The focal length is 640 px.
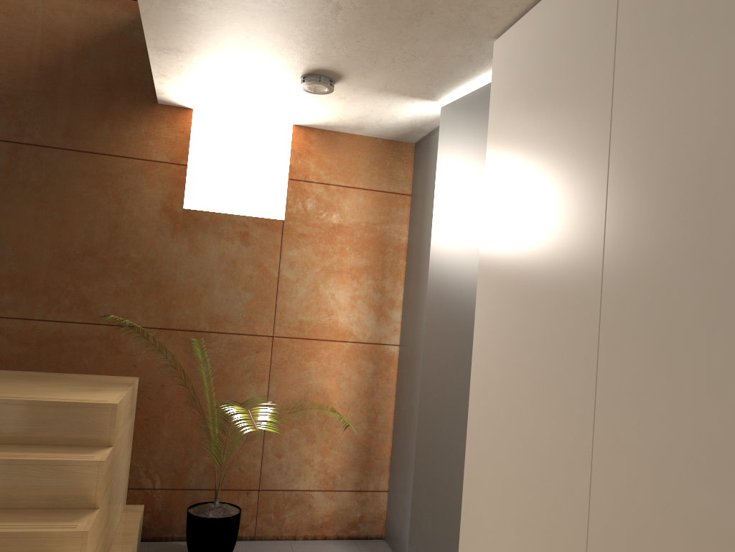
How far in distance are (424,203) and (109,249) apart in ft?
6.10

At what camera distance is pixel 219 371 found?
149 inches

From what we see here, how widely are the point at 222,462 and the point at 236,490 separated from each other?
0.48 metres

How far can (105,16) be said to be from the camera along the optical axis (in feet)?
12.1

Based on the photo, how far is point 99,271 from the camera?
3.63 metres

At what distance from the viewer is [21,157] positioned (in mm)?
3550

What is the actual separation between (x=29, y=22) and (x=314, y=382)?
8.64ft

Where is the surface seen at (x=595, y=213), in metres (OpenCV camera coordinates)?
(0.64, -0.17, 1.77)

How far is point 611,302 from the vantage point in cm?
167

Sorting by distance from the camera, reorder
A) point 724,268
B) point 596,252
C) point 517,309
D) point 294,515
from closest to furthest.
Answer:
1. point 724,268
2. point 596,252
3. point 517,309
4. point 294,515

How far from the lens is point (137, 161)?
3707 mm

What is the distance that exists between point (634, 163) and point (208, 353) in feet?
9.13

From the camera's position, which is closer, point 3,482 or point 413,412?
point 3,482

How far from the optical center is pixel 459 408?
9.52 ft

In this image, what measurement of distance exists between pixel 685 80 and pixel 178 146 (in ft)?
9.73

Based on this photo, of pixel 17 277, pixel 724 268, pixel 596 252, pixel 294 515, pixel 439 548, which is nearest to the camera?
pixel 724 268

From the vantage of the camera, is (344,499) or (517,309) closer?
(517,309)

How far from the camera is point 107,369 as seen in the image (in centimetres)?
362

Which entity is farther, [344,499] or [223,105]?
[344,499]

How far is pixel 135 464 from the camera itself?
3.63 metres

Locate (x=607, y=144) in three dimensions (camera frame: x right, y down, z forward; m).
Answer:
(0.66, -0.36, 1.75)

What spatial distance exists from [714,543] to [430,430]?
188 cm

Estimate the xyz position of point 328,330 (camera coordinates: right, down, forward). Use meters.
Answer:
(-0.24, 0.34, 3.96)
